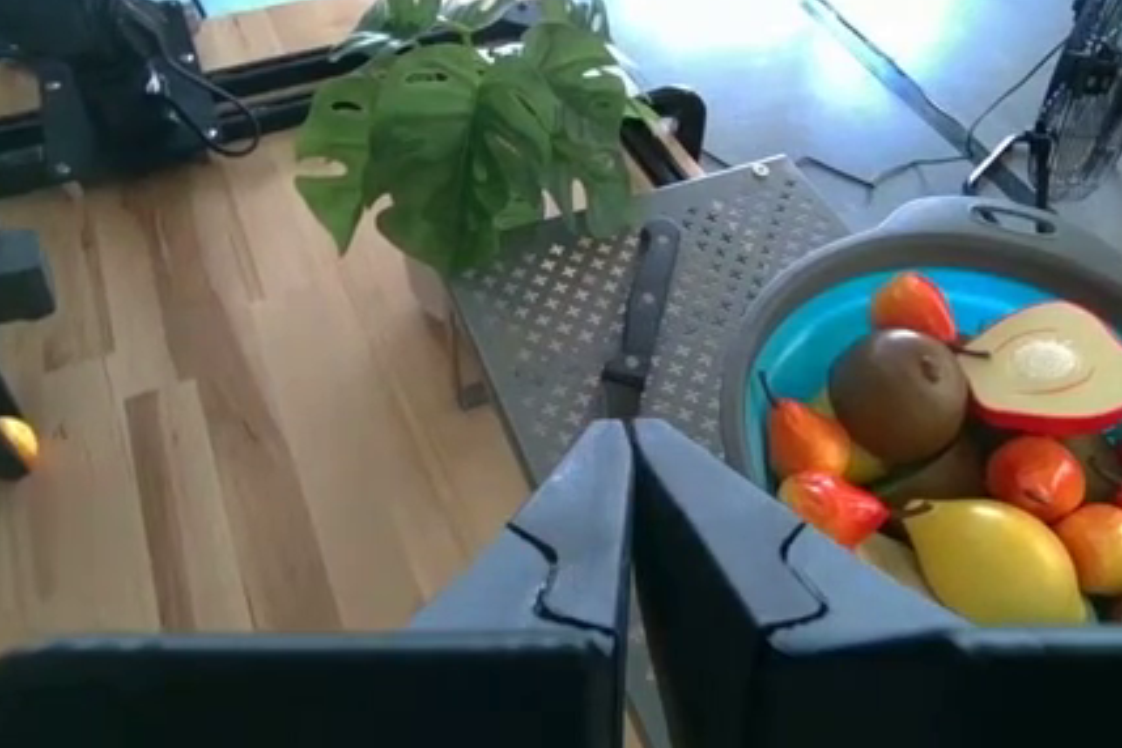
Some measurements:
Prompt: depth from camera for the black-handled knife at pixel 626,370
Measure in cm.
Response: 38.6 centimeters

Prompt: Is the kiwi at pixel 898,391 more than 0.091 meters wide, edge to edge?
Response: No

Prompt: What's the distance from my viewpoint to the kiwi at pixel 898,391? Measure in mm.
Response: 309 millimeters

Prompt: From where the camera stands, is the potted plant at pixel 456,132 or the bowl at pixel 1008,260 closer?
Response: The bowl

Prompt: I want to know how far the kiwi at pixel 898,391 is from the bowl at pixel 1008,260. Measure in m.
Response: 0.086 meters

